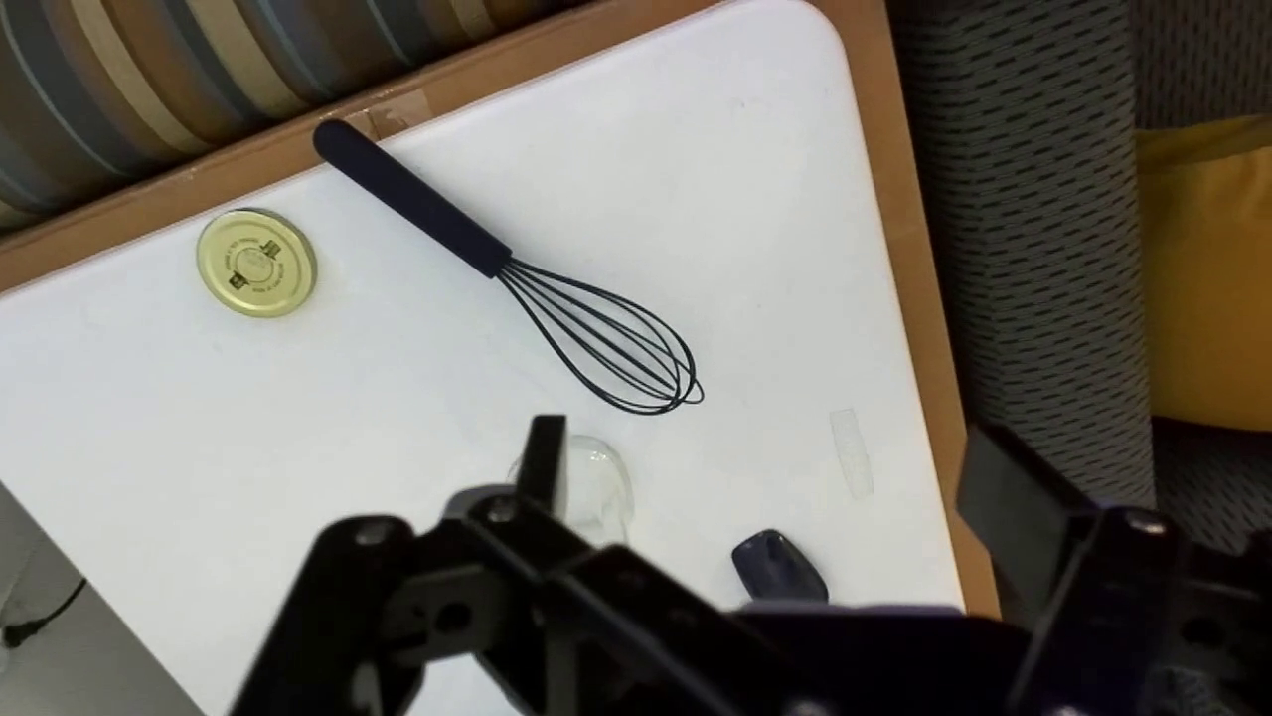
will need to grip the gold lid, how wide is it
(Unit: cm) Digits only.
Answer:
6.9
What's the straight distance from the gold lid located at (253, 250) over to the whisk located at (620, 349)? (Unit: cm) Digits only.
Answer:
22.6
